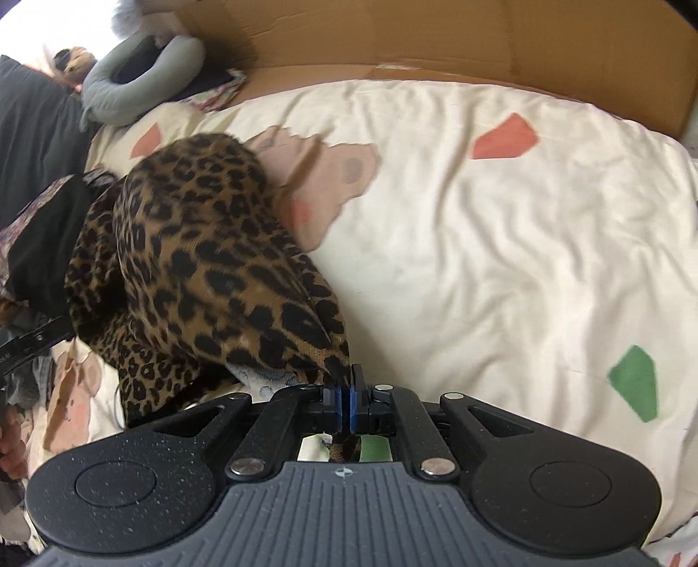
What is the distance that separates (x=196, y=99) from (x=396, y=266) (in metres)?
0.52

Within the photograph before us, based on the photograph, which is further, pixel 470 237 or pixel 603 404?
pixel 470 237

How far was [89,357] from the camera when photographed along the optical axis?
0.35 meters

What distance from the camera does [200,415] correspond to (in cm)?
7.8

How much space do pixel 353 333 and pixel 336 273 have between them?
54 millimetres

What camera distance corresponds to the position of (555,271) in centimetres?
20.6

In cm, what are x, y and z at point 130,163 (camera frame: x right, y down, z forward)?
(-38.6, -24.4, 45.7)

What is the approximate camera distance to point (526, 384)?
0.19m

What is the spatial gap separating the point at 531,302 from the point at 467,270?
0.178 ft

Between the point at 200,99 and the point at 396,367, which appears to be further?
the point at 200,99

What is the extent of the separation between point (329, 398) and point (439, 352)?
0.13 m

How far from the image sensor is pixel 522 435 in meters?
0.07

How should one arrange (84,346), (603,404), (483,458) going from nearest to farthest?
(483,458), (603,404), (84,346)

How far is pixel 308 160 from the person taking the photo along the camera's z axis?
33.6 cm

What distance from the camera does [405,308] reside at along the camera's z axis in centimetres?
23.7

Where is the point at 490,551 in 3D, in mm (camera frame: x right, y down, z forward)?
(23, 39, 36)

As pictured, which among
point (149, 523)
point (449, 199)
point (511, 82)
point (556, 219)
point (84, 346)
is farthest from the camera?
point (84, 346)

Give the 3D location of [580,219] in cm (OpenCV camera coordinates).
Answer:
(19.2, -6.6, 21.2)

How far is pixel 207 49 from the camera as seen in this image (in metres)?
0.53

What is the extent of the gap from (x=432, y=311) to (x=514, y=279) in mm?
66

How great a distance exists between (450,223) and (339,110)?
22.3 centimetres

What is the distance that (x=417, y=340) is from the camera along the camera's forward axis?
0.23 meters

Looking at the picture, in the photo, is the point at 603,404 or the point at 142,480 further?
the point at 603,404
